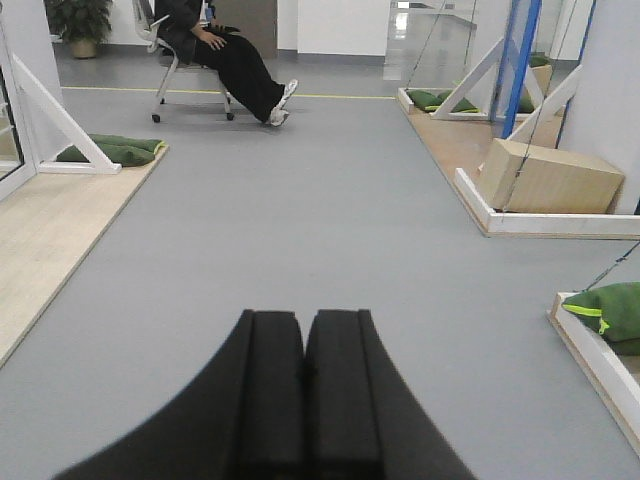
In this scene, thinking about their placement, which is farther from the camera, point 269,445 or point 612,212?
point 612,212

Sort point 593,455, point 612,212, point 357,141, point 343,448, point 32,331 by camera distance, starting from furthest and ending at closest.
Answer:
point 357,141 → point 612,212 → point 32,331 → point 593,455 → point 343,448

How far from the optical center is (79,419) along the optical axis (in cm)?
116.8

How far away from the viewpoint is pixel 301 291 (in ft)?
5.405

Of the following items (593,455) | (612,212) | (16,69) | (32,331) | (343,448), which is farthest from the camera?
(16,69)

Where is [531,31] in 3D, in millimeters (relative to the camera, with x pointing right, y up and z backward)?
(1047, 876, -2328)

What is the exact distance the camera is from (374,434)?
88 mm

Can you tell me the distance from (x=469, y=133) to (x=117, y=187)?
218.9 cm

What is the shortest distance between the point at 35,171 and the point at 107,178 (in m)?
0.353

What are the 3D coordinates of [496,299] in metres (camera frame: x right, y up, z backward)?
(0.624, -0.268, -1.642)

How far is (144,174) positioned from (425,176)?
1.432m

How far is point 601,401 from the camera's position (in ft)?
4.147

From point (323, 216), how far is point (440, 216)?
0.516 m

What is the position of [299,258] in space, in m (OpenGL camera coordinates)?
(-0.030, -0.148, -1.832)

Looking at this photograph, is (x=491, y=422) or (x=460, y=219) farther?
(x=460, y=219)

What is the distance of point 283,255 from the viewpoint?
6.071 feet

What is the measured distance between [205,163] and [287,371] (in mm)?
2649

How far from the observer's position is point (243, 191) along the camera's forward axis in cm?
236.9

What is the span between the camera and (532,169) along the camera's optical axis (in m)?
1.976

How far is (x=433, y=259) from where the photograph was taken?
1859mm

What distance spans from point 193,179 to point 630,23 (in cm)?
201.4

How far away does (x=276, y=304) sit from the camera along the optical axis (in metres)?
1.544

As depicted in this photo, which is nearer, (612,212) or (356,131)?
(612,212)
